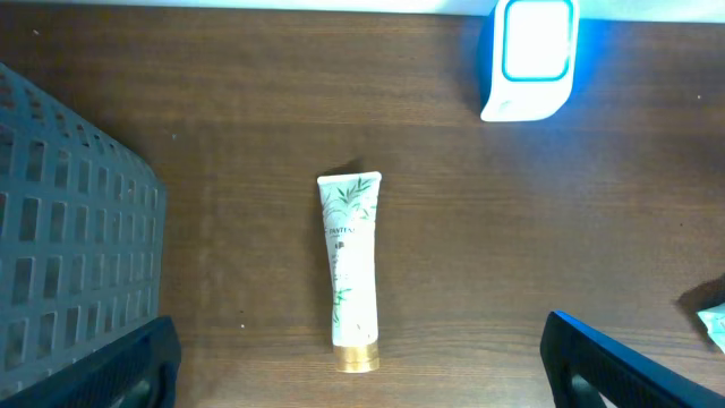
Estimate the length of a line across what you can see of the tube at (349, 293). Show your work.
Actual size ≈ 21.1 cm
Edges: (349, 175), (349, 372)
Size in the image = 372 − 175 = 197 px
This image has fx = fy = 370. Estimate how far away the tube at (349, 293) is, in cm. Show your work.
Distance = focal length × actual size / size in the image = 370 × 21.1 / 197 = 39.6 cm
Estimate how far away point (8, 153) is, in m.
0.207
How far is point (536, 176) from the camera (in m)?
0.448
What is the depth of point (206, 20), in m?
0.465
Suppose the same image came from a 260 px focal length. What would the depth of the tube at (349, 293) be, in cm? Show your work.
Distance = focal length × actual size / size in the image = 260 × 21.1 / 197 = 27.8 cm
